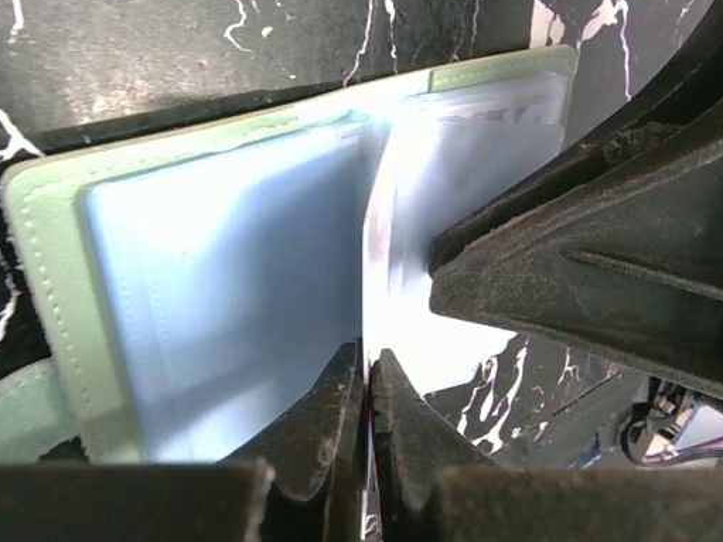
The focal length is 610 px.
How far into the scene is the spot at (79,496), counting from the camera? About 33 millimeters
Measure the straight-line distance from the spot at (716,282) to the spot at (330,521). About 115 millimeters
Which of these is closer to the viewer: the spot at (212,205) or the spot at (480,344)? The spot at (212,205)
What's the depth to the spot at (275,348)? About 156 millimeters
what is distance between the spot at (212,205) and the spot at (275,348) About 44 millimeters
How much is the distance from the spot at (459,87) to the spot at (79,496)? About 150 millimeters
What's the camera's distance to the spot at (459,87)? About 163 millimeters
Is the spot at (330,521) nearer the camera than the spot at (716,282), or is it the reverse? The spot at (330,521)
